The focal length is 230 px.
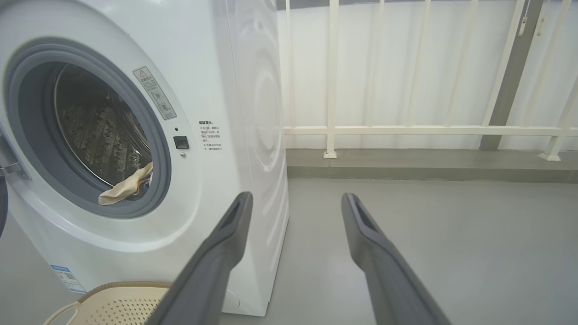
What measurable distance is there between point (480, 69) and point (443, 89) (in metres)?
0.177

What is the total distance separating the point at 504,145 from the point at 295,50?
1.303m

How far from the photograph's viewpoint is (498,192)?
99.8 cm

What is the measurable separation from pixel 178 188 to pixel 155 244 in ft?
0.537

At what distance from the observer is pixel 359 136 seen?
1352 millimetres

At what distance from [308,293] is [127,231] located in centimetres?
47.5

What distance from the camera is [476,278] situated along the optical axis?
603mm

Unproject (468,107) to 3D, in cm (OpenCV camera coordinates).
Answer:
(93.3, -28.5, 117.6)

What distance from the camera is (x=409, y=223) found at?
33.10 inches

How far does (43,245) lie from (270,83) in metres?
0.693

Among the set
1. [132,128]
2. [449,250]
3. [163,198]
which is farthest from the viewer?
[132,128]

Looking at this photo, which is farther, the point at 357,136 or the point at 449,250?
the point at 357,136

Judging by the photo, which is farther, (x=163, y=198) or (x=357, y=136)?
(x=357, y=136)

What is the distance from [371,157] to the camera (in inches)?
49.59

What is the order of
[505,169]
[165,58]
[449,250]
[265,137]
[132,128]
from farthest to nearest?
[505,169] > [132,128] > [449,250] > [265,137] > [165,58]

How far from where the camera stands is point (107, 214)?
471 millimetres

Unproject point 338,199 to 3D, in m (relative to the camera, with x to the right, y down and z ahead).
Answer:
(0.221, 0.170, 1.031)

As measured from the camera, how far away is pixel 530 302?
1.707 feet

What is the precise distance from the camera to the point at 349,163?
47.61 inches

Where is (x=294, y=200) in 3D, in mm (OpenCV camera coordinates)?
(20, 179, 1045)

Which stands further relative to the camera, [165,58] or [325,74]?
[325,74]

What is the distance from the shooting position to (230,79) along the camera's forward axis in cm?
33.6

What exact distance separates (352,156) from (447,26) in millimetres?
748
